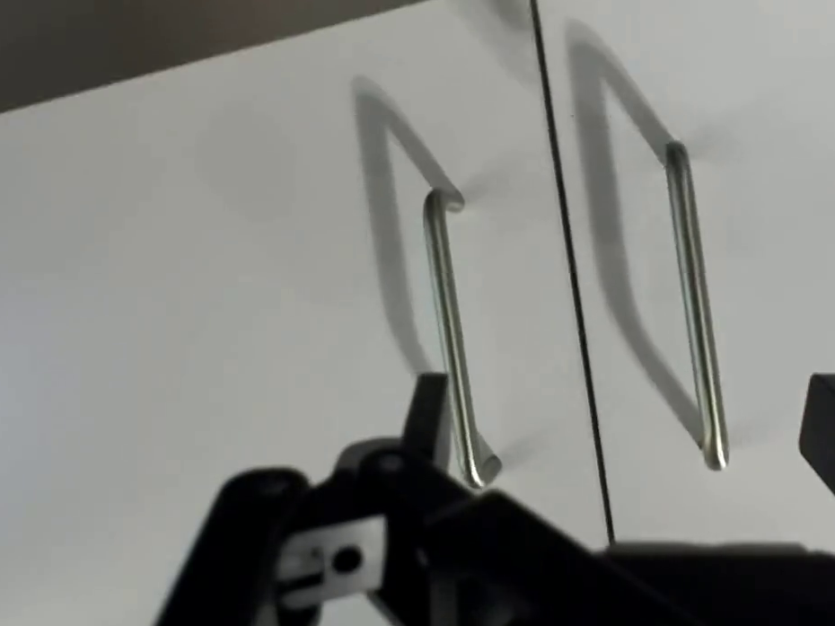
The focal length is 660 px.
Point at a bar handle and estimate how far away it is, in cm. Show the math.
Location: (697, 305)
Edge pixels: (675, 142), (716, 470)
Span in pixels = √((716 − 675)² + (470 − 142)²) = 331 px
True span ≈ 11.1 cm
Depth = focal length × true span / span in pixels = 660 × 11.1 / 331 = 22.1 cm
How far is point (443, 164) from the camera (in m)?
0.256
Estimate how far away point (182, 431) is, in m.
0.279
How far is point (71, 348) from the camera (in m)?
0.282
